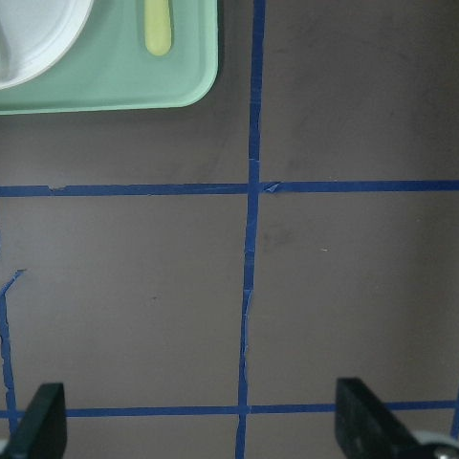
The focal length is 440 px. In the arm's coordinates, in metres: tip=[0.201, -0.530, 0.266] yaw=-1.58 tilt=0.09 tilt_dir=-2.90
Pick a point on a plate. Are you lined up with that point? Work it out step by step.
Plate: at (38, 37)
Spot straight below the gripper: (172, 239)
Offset right in the image ≈ -0.108 m
Offset up in the image ≈ 0.179 m
Image right, in the arm's axes = (cos(yaw), sin(yaw)) = (cos(-1.58), sin(-1.58)) = (-0.009, -1.000)
Image up, in the arm's axes = (-sin(yaw), cos(yaw)) = (1.000, -0.009)
Move = offset right × image right + offset up × image up = -0.108 × (-0.009, -1.000) + 0.179 × (1.000, -0.009) = (0.180, 0.106) m
Target = tip + move = (0.201, -0.530) + (0.180, 0.106) = (0.381, -0.424) m
Length of the move = √(0.180² + 0.106²) = 0.209 m
Lined up (within 0.02 m)? 0.209 ≥ 0.02, so no
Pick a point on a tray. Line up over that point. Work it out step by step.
Tray: at (96, 97)
Spot straight below the gripper: (172, 239)
Offset right in the image ≈ -0.064 m
Offset up in the image ≈ 0.131 m
Image right, in the arm's axes = (cos(yaw), sin(yaw)) = (cos(-1.58), sin(-1.58)) = (-0.009, -1.000)
Image up, in the arm's axes = (-sin(yaw), cos(yaw)) = (1.000, -0.009)
Move = offset right × image right + offset up × image up = -0.064 × (-0.009, -1.000) + 0.131 × (1.000, -0.009) = (0.132, 0.063) m
Target = tip + move = (0.201, -0.530) + (0.132, 0.063) = (0.333, -0.467) m
Length of the move = √(0.132² + 0.063²) = 0.146 m
Lined up already (within 0.02 m)? 0.146 ≥ 0.02, so no
